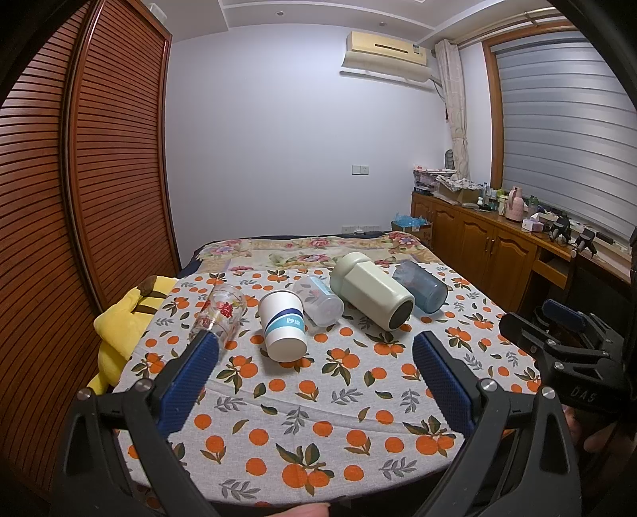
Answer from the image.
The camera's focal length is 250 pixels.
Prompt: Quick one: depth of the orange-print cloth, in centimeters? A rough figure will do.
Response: 22

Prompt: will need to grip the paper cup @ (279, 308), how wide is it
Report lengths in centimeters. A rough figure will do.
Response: 5

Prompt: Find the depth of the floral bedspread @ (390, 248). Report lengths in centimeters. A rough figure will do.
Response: 145

